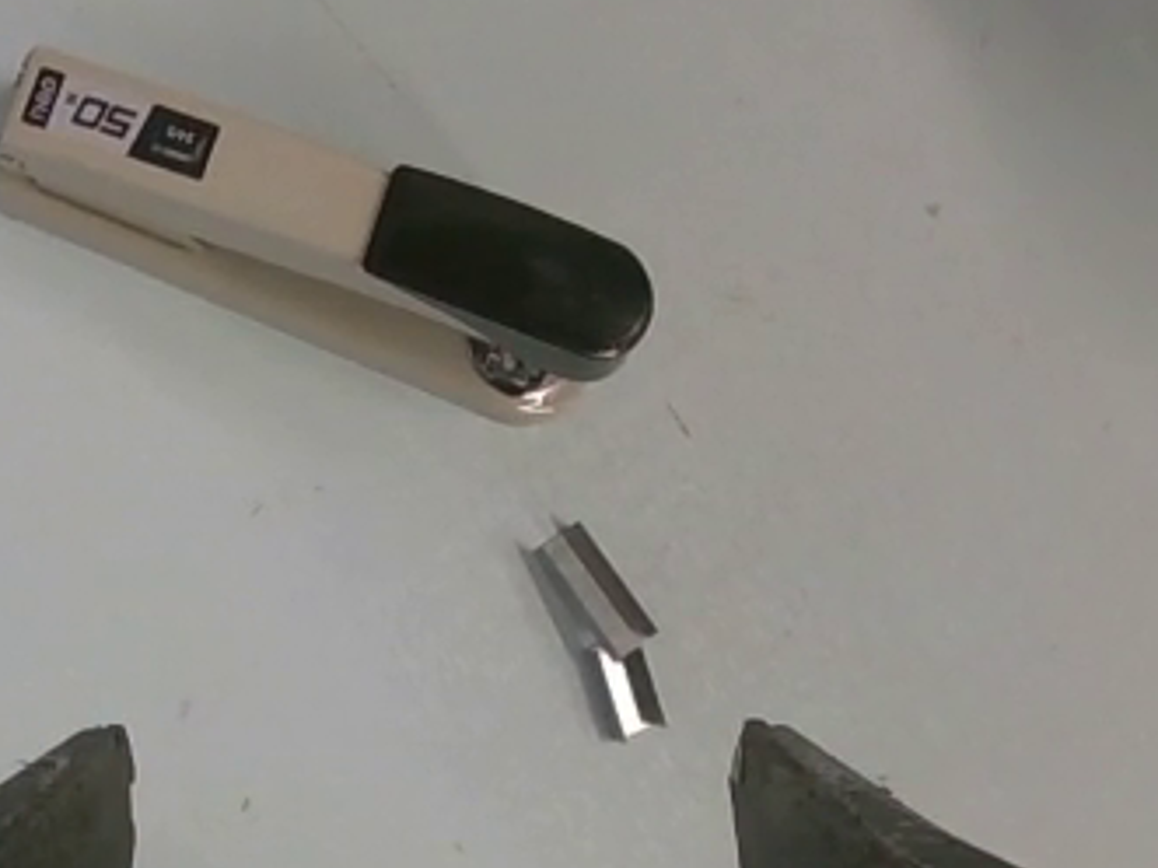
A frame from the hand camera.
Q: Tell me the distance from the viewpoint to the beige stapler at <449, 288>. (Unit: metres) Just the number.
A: 0.292
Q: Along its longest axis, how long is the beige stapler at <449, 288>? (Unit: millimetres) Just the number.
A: 139
